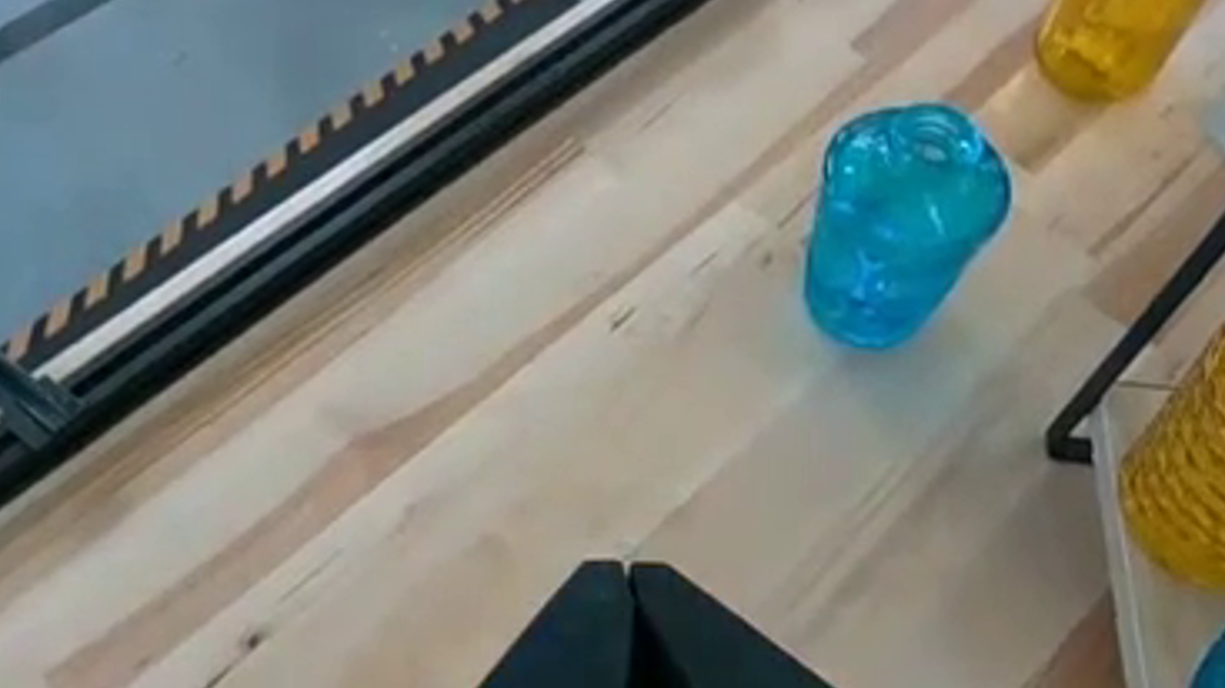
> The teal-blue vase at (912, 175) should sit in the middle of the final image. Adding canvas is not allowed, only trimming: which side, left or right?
left
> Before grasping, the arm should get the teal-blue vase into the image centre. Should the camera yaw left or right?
right
